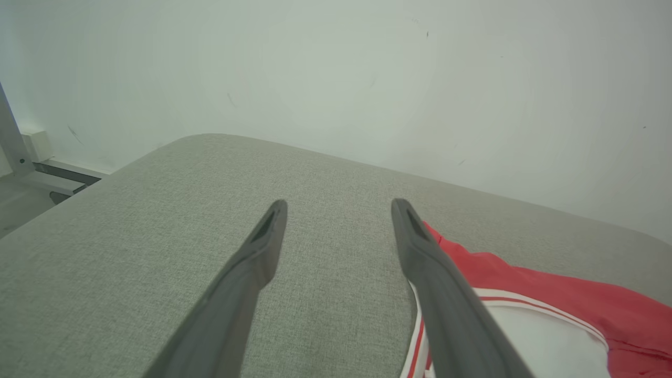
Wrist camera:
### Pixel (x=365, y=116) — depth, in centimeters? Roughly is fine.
59 cm

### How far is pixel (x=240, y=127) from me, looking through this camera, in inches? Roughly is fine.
24 in

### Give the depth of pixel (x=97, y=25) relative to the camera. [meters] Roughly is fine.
0.52 m

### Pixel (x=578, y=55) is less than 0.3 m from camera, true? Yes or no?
no

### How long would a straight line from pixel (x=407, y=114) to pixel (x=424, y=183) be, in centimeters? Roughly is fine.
22 cm

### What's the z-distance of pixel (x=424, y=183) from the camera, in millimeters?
436 mm

